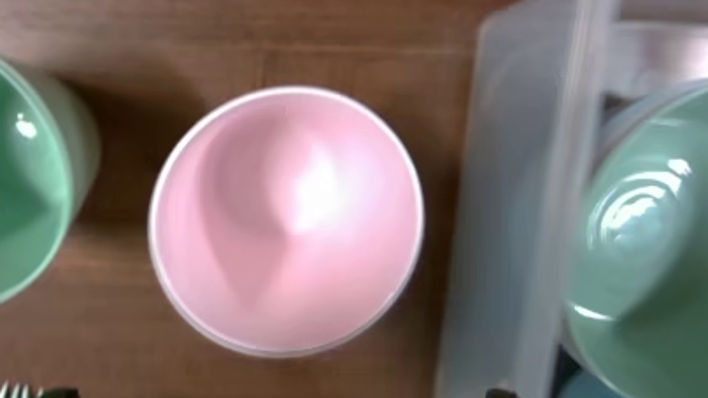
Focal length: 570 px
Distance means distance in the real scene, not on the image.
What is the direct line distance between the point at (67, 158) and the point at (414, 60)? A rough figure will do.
15 cm
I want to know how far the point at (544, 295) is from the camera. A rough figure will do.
16 cm
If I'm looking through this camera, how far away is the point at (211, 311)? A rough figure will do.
17 cm
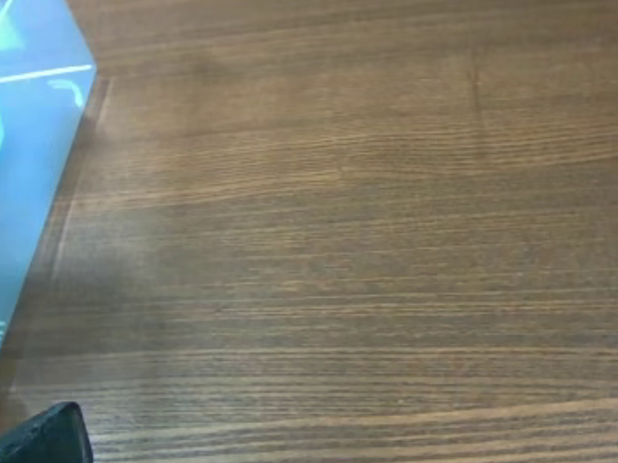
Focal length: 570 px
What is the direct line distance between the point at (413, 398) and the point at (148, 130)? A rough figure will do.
23 cm
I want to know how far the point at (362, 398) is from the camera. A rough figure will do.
22 cm
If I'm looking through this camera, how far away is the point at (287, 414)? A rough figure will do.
22 cm
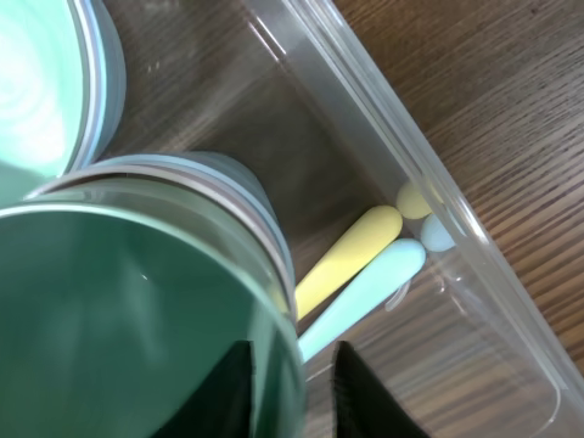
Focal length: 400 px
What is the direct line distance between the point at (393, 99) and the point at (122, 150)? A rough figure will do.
13 cm
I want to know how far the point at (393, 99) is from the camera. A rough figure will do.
18 cm
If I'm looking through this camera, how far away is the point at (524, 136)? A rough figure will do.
18 cm
